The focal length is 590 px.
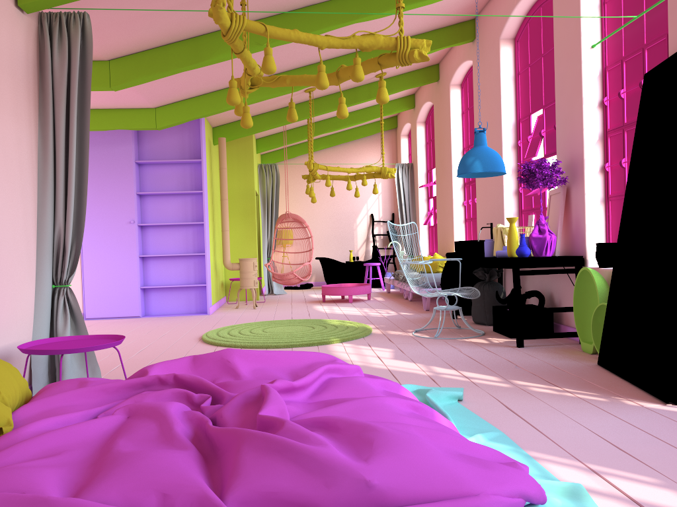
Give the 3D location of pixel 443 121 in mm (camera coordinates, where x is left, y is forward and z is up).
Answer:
(-1817, 10100, 2400)

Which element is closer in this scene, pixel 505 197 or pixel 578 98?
pixel 578 98

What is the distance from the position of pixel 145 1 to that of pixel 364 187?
9.80m

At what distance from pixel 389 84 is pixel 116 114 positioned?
4.65 metres

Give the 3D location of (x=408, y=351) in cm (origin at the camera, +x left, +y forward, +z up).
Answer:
(-64, 532, -83)

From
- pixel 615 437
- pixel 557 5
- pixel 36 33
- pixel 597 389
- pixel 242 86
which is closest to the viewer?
pixel 615 437

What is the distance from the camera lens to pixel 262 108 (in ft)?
31.9

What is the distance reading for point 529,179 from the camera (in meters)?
5.58

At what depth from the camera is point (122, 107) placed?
25.7 feet

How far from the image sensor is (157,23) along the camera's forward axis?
17.8 feet

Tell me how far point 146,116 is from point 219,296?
340cm

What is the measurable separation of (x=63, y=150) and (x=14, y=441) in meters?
2.89

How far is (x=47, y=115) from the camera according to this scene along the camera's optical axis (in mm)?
4212

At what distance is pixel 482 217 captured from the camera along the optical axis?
826cm

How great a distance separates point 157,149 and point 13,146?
5.26 m

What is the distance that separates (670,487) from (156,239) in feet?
26.1

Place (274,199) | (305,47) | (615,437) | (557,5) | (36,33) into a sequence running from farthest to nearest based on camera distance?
(274,199) → (305,47) → (557,5) → (36,33) → (615,437)

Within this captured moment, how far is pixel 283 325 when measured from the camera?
23.0ft

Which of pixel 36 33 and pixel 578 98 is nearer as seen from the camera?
pixel 36 33

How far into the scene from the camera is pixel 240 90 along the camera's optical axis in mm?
5051

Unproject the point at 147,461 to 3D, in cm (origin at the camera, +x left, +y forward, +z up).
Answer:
(51, 158, -54)

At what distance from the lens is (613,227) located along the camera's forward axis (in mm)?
5328

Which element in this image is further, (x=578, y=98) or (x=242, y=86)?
(x=578, y=98)
